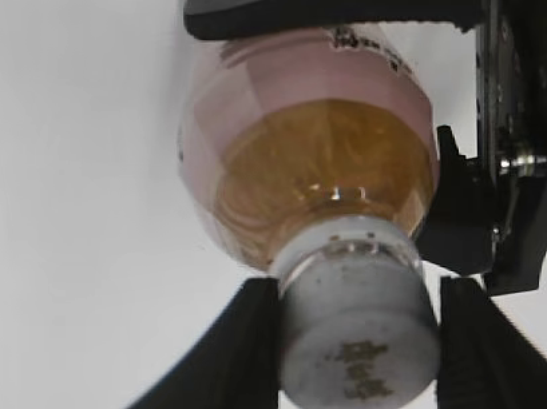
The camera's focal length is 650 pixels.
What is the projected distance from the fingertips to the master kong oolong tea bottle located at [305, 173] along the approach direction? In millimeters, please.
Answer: 21 millimeters
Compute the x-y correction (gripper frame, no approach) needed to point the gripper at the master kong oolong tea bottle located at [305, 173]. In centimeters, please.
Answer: 1.1 centimeters to the left, 2.3 centimeters up
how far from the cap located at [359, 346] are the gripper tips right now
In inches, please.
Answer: 0.6 inches
